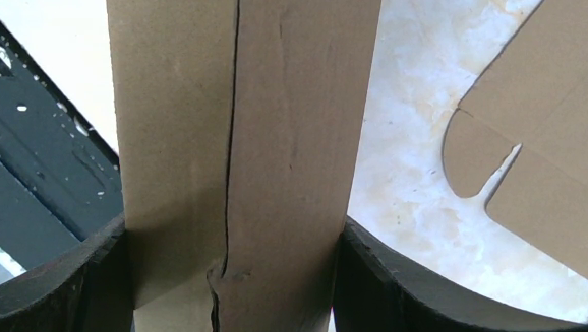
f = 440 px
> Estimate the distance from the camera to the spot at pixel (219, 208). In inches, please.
4
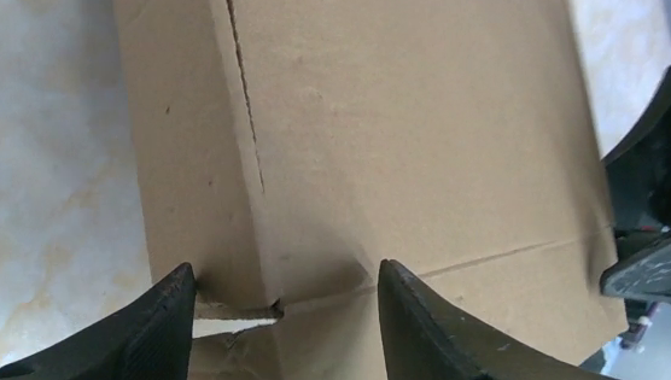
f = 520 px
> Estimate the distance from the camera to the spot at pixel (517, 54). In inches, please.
10
